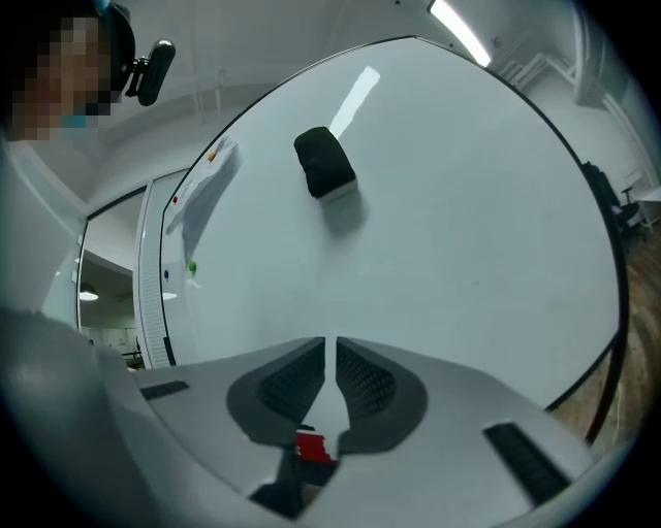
[request] Depth reading at the point at <253, 278> (millimeters)? Roughly is fine.
[reply] 232mm
[request] I'd like to know how much farther the point at <280, 125> is than the point at <419, 192> from where the camera is. (in millimeters) Roughly is fine.
[reply] 101mm
[request] Tell me the distance from the viewpoint to the point at <383, 194>. (in millimeters) Roughly is fine.
[reply] 170mm
[request] How far back from the lens is the point at <402, 322> (millimeters)? Roughly is fine.
[reply] 150mm
[request] Please report the distance between the lens and the point at <271, 246>. (in millimeters) Roughly is fine.
[reply] 224mm
